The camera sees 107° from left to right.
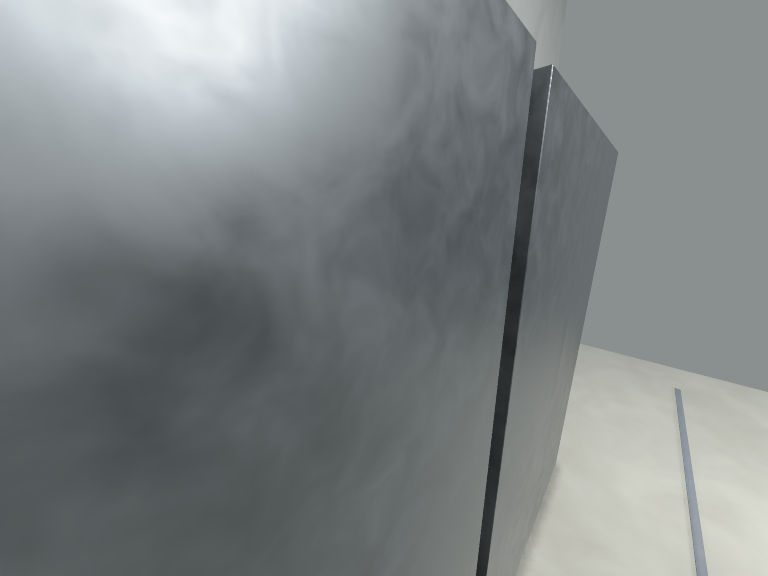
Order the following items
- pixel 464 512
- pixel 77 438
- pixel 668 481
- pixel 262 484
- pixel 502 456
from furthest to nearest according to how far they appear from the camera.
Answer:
1. pixel 668 481
2. pixel 502 456
3. pixel 464 512
4. pixel 262 484
5. pixel 77 438

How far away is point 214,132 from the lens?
10.2 centimetres

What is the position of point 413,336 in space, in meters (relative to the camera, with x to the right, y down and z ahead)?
(0.023, 0.038, 0.225)

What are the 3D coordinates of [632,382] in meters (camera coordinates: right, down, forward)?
(1.815, 0.690, 2.076)

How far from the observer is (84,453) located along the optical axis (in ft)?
0.30

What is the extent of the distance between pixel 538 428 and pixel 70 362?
964mm

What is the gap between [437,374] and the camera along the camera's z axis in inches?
10.56

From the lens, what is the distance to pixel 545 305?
573 mm

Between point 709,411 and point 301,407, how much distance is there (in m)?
2.74

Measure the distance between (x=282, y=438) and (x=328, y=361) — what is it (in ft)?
0.15

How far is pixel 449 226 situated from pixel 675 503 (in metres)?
1.88

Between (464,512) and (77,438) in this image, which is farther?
(464,512)

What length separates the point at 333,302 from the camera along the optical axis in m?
0.16

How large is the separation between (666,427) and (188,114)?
2487 mm

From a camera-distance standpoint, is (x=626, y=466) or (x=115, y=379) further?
(x=626, y=466)

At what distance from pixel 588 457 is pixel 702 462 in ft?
1.81

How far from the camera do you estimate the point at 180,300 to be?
10.3 centimetres

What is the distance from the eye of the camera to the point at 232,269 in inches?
4.51

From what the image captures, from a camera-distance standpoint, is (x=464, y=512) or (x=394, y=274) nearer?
(x=394, y=274)

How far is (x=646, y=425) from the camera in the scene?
1682mm

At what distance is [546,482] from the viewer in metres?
1.26

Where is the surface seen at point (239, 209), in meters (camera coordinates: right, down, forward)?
(-0.057, -0.031, 0.112)

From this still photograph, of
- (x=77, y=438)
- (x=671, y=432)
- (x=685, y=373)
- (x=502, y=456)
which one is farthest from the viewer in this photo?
(x=685, y=373)
